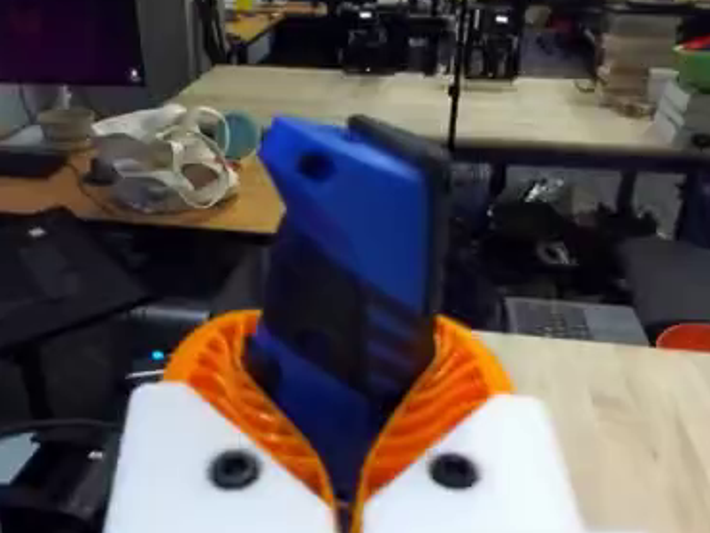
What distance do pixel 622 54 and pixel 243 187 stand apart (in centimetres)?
170.6

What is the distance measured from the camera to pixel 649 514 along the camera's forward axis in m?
0.670

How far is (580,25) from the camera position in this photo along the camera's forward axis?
15.064 ft

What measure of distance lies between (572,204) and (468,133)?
1001 mm

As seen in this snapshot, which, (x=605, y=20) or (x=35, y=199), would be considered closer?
(x=35, y=199)

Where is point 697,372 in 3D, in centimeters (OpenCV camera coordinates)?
(43.2, 13.4, 90.7)

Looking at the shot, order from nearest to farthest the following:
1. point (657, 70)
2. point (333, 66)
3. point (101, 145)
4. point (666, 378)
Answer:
point (666, 378), point (101, 145), point (657, 70), point (333, 66)

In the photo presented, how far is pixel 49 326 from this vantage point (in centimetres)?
83.6

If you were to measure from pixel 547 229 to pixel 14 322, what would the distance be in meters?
2.343

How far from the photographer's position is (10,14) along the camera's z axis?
1.711m

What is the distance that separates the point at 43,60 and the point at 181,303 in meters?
0.795

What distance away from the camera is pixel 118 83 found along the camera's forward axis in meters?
1.762

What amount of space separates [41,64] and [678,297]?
1679 mm

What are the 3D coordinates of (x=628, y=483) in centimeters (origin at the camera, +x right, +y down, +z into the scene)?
(26.9, 21.5, 70.4)

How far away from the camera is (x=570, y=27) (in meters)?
4.652

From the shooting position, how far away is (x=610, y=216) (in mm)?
2866

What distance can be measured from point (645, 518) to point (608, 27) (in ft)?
7.588

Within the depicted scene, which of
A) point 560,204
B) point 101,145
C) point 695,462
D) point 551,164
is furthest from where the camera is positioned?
point 560,204

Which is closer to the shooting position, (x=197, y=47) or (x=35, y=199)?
(x=35, y=199)

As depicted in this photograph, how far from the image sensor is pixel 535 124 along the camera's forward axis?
2426 millimetres

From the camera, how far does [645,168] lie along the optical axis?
2.267 m

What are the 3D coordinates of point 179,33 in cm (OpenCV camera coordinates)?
(-73.0, -96.9, 291.6)
